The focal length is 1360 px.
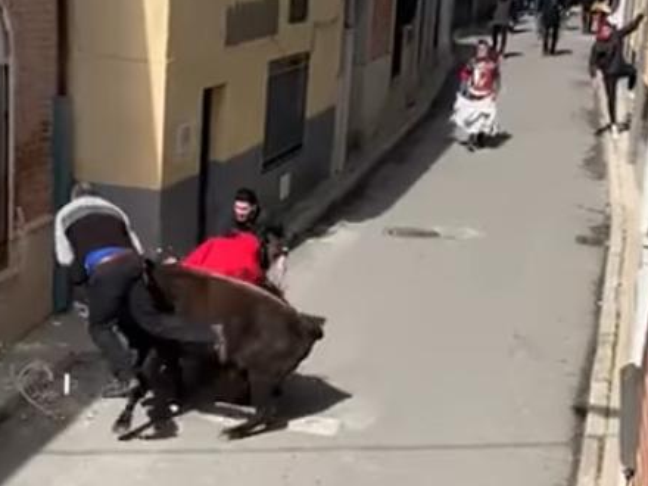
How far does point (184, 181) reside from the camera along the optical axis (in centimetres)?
1267

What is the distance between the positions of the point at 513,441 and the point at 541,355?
6.82 ft

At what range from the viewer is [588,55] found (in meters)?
33.7

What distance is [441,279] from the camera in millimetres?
14084

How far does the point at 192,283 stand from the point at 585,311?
15.9ft

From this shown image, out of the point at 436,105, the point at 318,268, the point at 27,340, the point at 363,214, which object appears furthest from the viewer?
the point at 436,105

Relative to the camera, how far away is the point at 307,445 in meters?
9.42

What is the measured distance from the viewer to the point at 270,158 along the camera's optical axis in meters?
16.0

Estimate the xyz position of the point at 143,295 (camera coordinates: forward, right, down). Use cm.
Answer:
(936, -124, 36)

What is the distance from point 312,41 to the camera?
1720cm

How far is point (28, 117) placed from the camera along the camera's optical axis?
36.2ft

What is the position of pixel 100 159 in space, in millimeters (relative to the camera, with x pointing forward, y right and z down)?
(11934, -1966, -733)

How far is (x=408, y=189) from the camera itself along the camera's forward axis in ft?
62.2

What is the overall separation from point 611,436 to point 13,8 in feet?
18.2

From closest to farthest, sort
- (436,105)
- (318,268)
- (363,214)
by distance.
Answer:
(318,268)
(363,214)
(436,105)

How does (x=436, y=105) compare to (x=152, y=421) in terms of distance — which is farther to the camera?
(x=436, y=105)

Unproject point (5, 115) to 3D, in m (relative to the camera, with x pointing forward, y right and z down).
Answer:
(10.65, -2.51, -1.00)

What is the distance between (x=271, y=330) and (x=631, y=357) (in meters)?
2.77

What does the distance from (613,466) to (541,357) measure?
8.92 feet

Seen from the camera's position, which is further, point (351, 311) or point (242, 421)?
point (351, 311)

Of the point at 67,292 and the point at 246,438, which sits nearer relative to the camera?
the point at 246,438

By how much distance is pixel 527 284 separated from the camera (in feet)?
45.7

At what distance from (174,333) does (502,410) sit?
2.60 m
